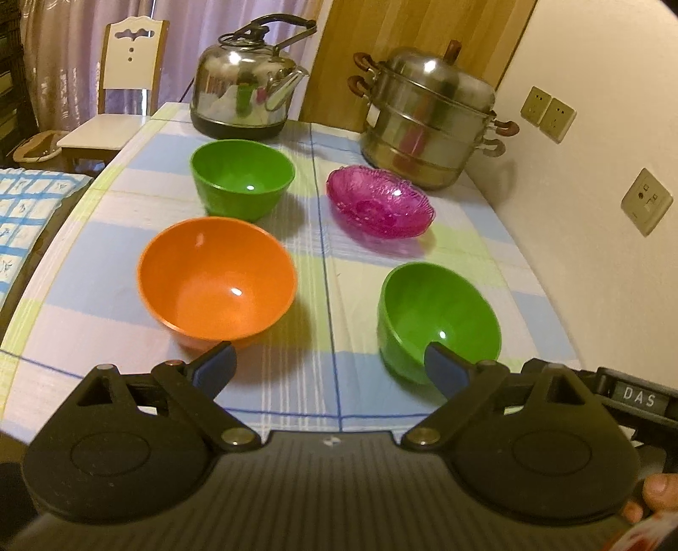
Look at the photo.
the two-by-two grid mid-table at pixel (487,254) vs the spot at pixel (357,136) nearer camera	The two-by-two grid mid-table at pixel (487,254).
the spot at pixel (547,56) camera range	515 millimetres.
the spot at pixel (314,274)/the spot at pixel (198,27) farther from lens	The spot at pixel (198,27).
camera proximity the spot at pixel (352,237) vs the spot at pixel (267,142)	The spot at pixel (352,237).
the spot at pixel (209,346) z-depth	246 millimetres.
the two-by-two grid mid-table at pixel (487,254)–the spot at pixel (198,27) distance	1606 millimetres.
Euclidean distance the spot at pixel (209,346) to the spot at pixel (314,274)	200 millimetres.
